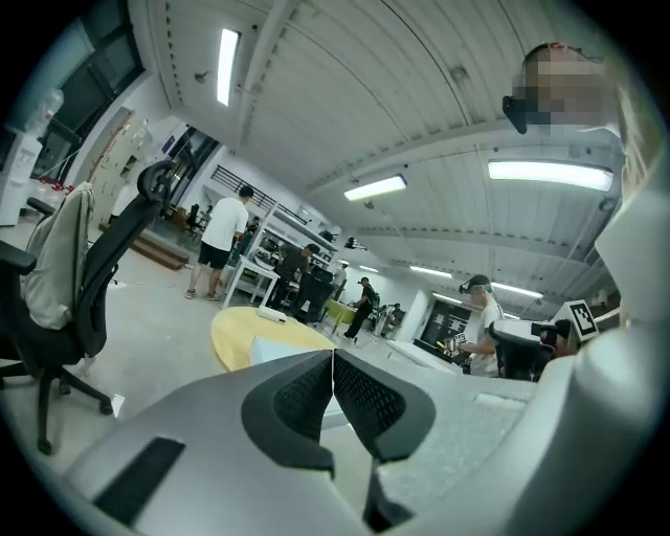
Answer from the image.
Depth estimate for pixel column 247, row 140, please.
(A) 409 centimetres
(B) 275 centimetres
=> B
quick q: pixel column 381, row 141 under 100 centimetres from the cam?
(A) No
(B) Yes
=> A
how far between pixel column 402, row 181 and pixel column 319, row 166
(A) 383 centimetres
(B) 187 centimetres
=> B
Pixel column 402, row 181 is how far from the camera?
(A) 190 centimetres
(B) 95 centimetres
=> A
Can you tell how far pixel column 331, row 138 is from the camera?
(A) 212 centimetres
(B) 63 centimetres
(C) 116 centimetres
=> A
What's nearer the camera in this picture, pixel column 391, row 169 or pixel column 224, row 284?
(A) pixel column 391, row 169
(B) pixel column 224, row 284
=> A
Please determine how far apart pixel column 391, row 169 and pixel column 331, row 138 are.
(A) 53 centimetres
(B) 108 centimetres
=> B
